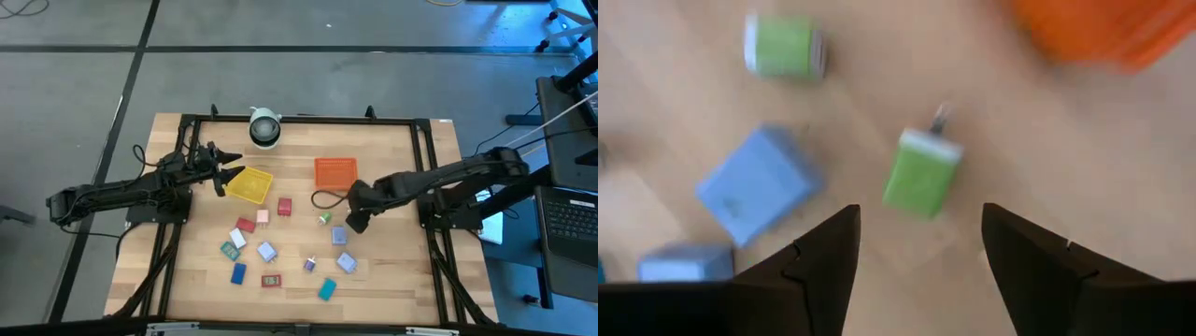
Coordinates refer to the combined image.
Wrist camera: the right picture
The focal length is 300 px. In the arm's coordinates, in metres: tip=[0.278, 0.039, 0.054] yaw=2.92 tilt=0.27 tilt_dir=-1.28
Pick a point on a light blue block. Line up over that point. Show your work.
Light blue block: pixel (757, 181)
Going straight down, the gripper lands at: (928, 190)
Gap right in the image ≈ -0.089 m
Gap up in the image ≈ 0.003 m
Image right, in the arm's axes = (cos(yaw), sin(yaw)) = (cos(2.92), sin(2.92)) = (-0.976, 0.220)
Image up, in the arm's axes = (-sin(yaw), cos(yaw)) = (-0.220, -0.976)
Move = gap right × image right + gap up × image up = -0.089 × (-0.976, 0.220) + 0.003 × (-0.220, -0.976) = (0.086, -0.023) m
Goal = tip + move = (0.278, 0.039) + (0.086, -0.023) = (0.364, 0.016) m
Length of the move = √(0.086² + (-0.023)²) = 0.089 m
Lined up already (within 0.02 m)? 0.089 ≥ 0.02, so no
